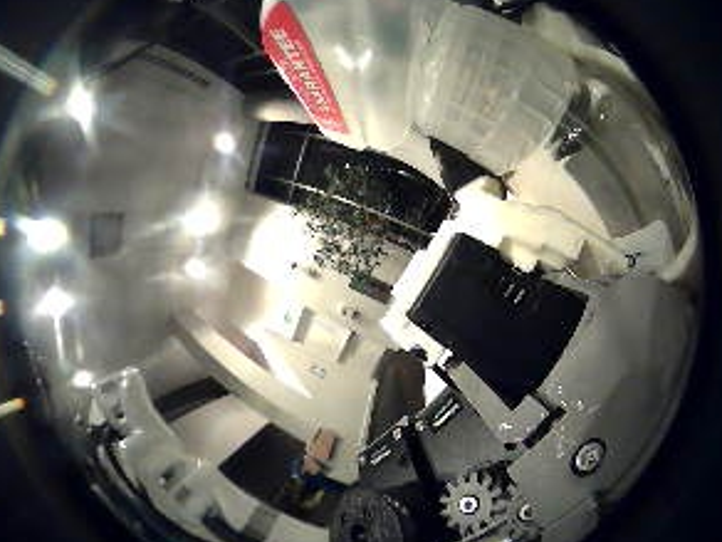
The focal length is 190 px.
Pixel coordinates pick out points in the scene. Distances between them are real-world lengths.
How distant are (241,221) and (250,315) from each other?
2135mm

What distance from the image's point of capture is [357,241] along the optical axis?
7.220 ft

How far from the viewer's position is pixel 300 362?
3687 millimetres

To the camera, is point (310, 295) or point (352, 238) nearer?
point (352, 238)

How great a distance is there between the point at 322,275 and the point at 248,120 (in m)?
3.426

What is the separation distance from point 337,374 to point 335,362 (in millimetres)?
268

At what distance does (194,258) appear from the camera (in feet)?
9.861

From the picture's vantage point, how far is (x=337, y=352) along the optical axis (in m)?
3.708

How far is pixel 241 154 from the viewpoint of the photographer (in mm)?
2993

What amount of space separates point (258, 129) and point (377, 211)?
3292mm

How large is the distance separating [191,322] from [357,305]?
3.599 meters

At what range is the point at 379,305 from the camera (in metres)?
3.271

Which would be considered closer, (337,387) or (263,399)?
(263,399)

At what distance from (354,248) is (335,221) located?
39.8cm

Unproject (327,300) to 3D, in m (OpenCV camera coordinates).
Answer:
(-0.617, 0.549, 3.451)

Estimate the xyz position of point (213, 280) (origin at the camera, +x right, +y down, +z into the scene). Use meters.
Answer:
(-3.416, 0.216, 3.699)

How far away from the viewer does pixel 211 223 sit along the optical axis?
311.5 centimetres

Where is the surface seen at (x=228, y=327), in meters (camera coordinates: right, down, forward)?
(-3.298, 1.409, 4.000)

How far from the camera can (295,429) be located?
2.428 m

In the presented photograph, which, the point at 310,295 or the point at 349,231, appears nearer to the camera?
the point at 349,231

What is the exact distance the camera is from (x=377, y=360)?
3650 mm
